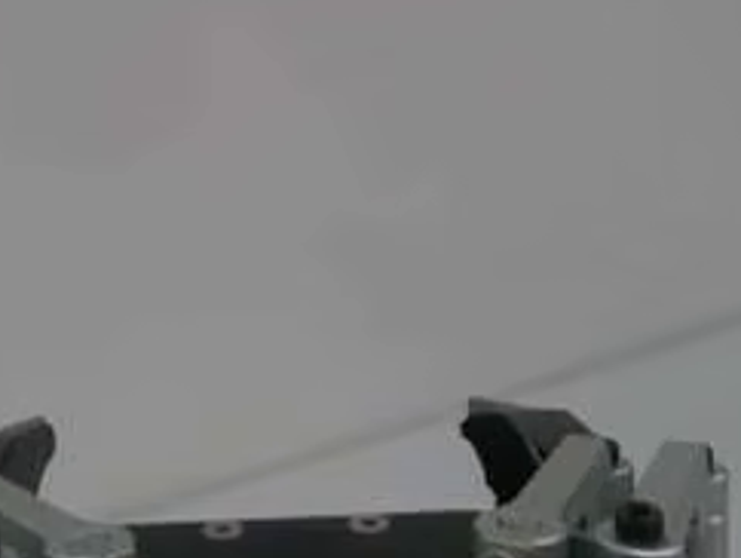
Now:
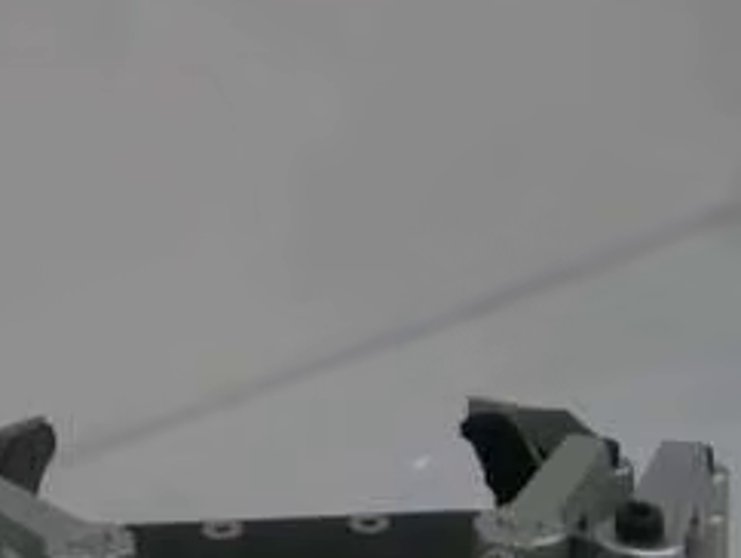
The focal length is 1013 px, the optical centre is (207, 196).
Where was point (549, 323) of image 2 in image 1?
[639, 405]
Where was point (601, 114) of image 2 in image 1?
[697, 180]
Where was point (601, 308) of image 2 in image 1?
[696, 392]
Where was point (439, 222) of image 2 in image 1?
[519, 289]
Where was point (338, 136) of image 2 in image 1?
[414, 198]
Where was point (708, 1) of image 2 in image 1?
out of view
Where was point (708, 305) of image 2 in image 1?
out of view
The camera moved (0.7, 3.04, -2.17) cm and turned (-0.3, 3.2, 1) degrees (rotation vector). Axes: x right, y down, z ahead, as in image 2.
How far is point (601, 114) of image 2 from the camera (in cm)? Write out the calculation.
Match in image 1: (697, 180)
Lens distortion: small
Corrected for the turn = (697, 180) rotated by (0.3, -3.2, -1) degrees = (629, 167)
Shift in y = 167 − 114 = 53 px
Pixels from centre = 167 − 196 = -29 px
Depth = (focal length × move down − pixels from centre × move ahead) ÷ shift = (1013 × 3.04 − (-29) × (-2.17)) ÷ 53 = (3079.52 − 62.93) ÷ 53 = 3016.59 ÷ 53 = 56.9 cm
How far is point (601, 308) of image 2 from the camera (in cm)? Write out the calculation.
Match in image 1: (696, 392)
Lens distortion: small
Corrected for the turn = (696, 392) rotated by (0.3, -3.2, -1) degrees = (631, 374)
Shift in y = 374 − 308 = 66 px
Pixels from centre = 374 − 196 = 178 px
Depth = (focal length × move down − pixels from centre × move ahead) ÷ shift = (1013 × 3.04 − 178 × (-2.17)) ÷ 66 = (3079.52 − (-386.26)) ÷ 66 = 3465.78 ÷ 66 = 52.5 cm
